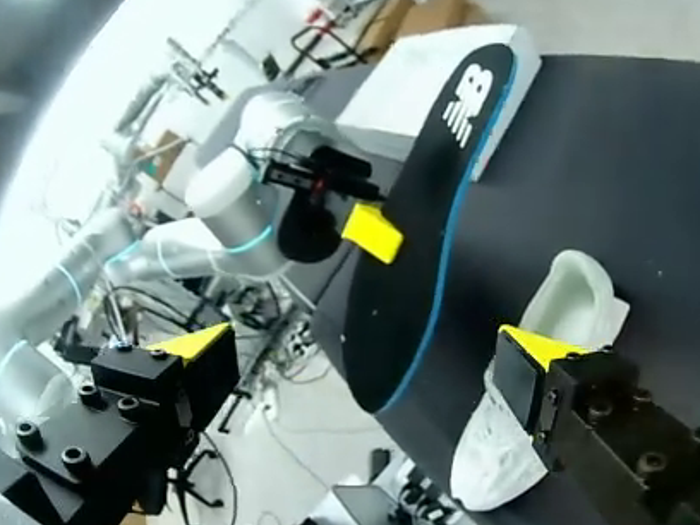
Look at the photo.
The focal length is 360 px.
how far between point (313, 98) and point (522, 201)
Give it in mm. Tell me briefly. -> The actual distance between point (313, 98) and point (522, 201) is close to 1078 mm.
how far away is point (253, 66) from point (246, 179)
Give it in mm. Tell me briefly. -> Point (246, 179) and point (253, 66) sit about 3968 mm from each other.
depth check: point (302, 289) vs point (253, 66), which is farther
Tell me briefly. -> Comparing how far point (302, 289) and point (253, 66) are from the camera, the farther is point (253, 66).
Say which is nearer to the lens: point (510, 50) or point (246, 179). Tell me briefly. -> Out of point (510, 50) and point (246, 179), closest to the camera is point (510, 50).
How far off is point (313, 98) from whoever took this picture in mm? Tell me briefly. -> Seen from the camera, point (313, 98) lies at a depth of 1316 mm.
Checking: how far is point (522, 309) from point (510, 50) in mm? Tell me briefly. -> Between point (522, 309) and point (510, 50), the distance is 329 mm.
Estimate depth: point (522, 201). Give it in mm. Tell me briefly. -> The range from the camera to point (522, 201) is 481 mm.
What depth does the camera see point (522, 309) at in mm? Tell me briefly. -> The distance between the lens and point (522, 309) is 420 mm.
